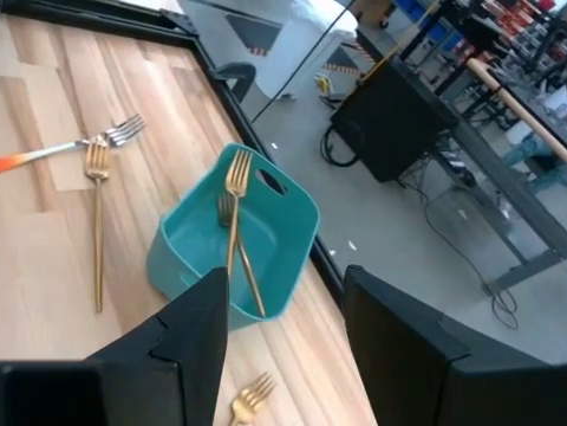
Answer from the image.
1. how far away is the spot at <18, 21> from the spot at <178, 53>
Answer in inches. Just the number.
9.9
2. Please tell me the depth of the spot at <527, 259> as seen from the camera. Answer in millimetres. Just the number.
2717
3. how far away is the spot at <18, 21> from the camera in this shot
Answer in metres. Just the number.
0.498
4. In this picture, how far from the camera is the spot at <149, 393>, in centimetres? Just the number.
4.4
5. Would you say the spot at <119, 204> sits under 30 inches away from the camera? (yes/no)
Yes.
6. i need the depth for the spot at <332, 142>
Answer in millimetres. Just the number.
2601
